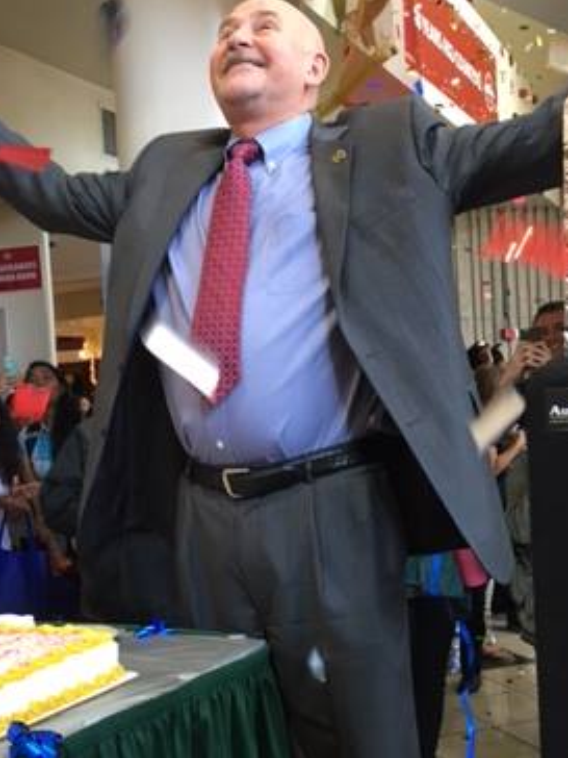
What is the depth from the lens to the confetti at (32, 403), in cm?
564.1
